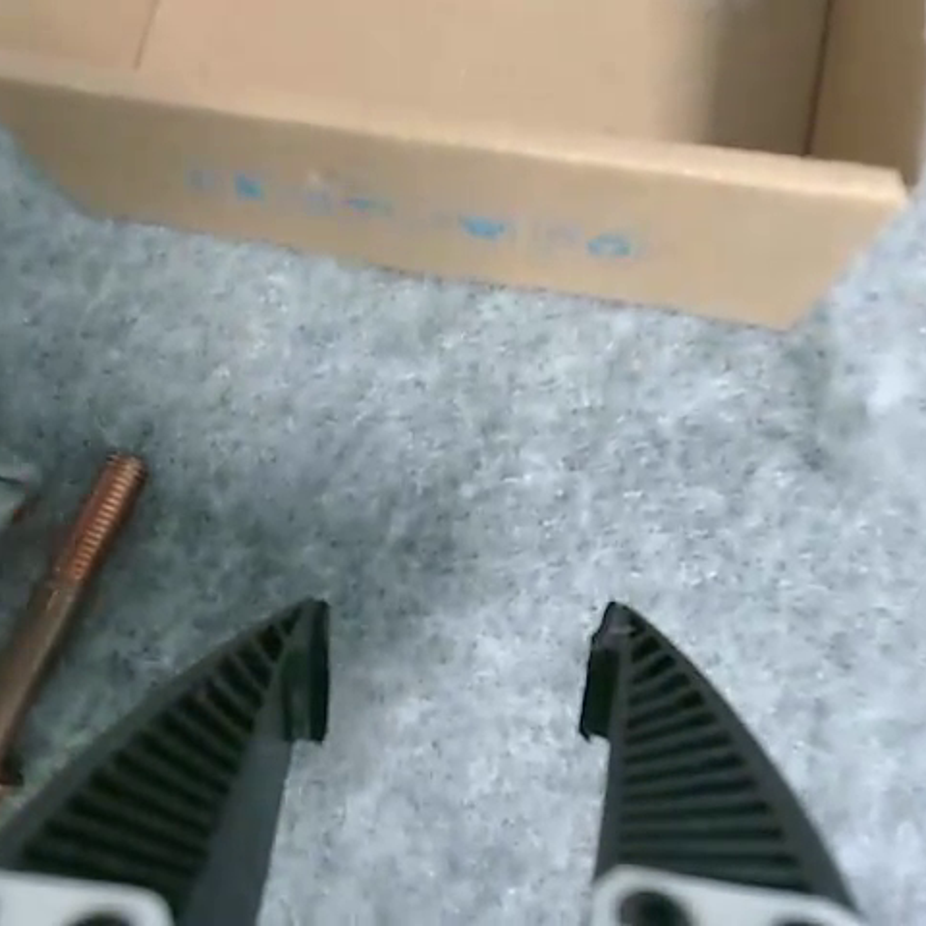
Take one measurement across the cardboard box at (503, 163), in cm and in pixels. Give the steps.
True size ≈ 15.4 cm
Edges: (35, 163), (923, 163)
Apparent size = 923 - 35 = 888 px
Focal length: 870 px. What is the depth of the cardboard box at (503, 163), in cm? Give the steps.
Distance = focal length × true size / apparent size = 870 × 15.4 / 888 = 15.1 cm
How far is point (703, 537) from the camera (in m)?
0.165
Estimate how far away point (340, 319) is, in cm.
18.2
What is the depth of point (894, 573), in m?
0.161
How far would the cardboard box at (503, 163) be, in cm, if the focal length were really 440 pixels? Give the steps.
Distance = focal length × true size / apparent size = 440 × 15.4 / 888 = 7.6 cm
